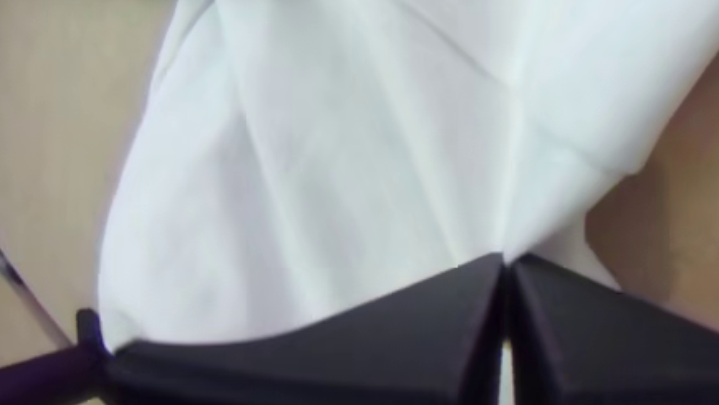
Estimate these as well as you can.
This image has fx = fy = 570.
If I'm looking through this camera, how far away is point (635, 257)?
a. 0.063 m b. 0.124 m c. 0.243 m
b. 0.124 m

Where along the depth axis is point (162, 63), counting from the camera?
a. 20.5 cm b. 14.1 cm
a. 20.5 cm

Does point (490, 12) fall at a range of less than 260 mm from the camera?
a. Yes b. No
a. Yes

